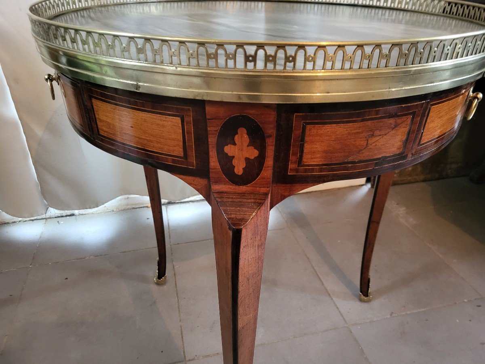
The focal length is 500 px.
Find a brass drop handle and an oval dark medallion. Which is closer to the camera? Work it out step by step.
Brass drop handle: pixel (472, 103), depth ~ 76.5 cm
Oval dark medallion: pixel (241, 149), depth ~ 65.1 cm
Depths: 65.1 < 76.5
Closer: oval dark medallion
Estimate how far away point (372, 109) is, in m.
0.638
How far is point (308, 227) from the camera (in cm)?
162.7
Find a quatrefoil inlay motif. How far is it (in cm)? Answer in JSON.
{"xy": [240, 151], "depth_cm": 65.2}
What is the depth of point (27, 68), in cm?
134.1
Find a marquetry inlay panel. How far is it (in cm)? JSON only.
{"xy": [348, 138], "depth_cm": 65.6}
